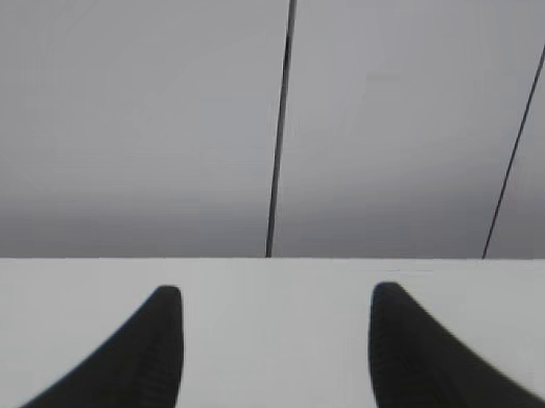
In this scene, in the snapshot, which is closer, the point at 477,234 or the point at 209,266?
the point at 209,266

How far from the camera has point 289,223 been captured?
67.6cm

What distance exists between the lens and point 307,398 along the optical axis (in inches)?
17.05

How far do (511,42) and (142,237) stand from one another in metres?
0.505

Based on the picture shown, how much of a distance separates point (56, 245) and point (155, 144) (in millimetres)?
184

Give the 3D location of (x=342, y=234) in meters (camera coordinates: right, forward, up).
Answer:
(0.095, 0.694, -0.040)

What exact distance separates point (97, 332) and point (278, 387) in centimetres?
17.7

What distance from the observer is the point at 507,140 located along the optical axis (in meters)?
0.661

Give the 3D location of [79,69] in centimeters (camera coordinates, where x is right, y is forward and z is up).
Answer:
(-21.1, 55.5, 14.8)

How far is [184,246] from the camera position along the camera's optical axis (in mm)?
672

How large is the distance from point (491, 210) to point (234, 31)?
423mm

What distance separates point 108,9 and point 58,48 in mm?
68

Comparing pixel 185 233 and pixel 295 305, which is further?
pixel 185 233

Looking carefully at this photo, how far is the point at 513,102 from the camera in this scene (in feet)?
2.084

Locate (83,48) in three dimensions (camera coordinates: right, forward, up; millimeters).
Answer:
(-204, 545, 168)

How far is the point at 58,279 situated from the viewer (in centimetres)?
55.3

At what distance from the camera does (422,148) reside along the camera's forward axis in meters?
0.651

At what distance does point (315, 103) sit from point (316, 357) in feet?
0.945

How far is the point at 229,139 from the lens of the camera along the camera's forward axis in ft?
2.010

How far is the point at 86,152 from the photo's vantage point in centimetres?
60.0
